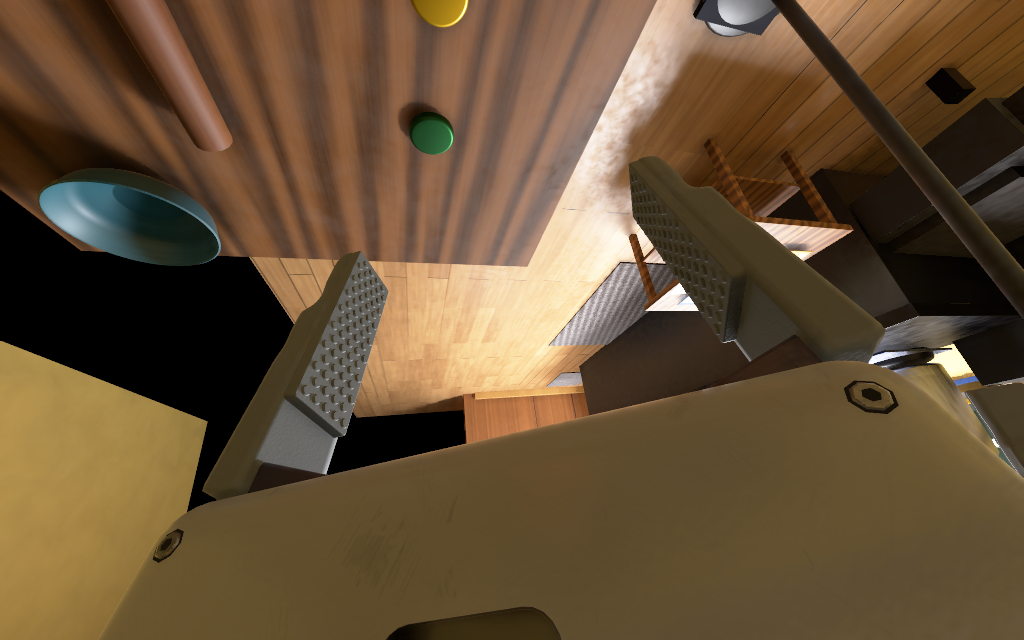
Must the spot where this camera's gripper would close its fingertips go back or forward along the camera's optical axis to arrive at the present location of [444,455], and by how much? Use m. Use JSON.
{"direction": "back", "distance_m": 0.091}

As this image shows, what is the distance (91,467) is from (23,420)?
0.762m

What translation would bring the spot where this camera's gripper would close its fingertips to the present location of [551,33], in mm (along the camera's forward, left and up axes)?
(212, -45, 246)

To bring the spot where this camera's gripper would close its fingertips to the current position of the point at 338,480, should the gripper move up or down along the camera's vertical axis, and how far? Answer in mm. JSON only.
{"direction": "down", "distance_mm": 58}

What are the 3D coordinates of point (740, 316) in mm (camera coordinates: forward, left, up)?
(84, -53, 1)

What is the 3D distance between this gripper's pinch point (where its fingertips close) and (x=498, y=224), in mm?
473

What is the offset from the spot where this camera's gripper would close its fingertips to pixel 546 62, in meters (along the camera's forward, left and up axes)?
(0.235, -0.042, 0.235)

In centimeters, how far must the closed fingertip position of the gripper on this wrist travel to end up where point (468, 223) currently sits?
46.6

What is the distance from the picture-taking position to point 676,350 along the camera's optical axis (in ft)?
9.219

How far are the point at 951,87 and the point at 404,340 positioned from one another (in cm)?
329.7

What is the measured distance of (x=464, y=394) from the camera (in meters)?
5.006

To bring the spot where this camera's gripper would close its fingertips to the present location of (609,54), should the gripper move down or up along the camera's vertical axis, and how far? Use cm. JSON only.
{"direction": "up", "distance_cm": 24.3}

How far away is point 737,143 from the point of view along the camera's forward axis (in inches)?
63.32

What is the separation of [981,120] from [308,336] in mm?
2169

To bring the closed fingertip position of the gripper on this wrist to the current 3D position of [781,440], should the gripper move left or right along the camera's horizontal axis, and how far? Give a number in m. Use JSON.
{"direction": "right", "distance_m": 0.035}

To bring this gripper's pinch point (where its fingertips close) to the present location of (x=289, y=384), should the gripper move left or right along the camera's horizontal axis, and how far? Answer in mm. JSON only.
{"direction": "left", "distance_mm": 52}

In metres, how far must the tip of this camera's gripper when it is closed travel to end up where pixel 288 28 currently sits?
0.351

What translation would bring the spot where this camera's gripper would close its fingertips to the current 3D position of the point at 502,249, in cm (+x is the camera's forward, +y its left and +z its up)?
(52.0, 1.1, 9.5)

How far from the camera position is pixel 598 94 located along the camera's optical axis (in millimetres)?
416

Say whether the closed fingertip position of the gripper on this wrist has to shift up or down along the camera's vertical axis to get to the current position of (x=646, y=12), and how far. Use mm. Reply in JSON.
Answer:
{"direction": "up", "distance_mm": 261}
